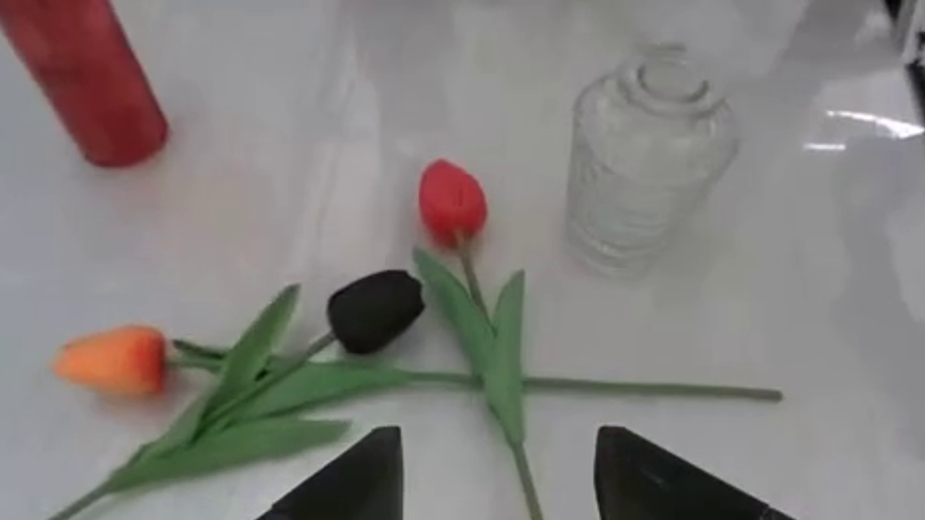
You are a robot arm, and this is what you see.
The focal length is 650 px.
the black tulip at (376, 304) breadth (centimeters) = 4.3
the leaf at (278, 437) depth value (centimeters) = 27.3
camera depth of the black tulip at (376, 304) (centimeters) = 28.4
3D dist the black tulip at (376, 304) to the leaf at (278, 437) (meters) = 0.071
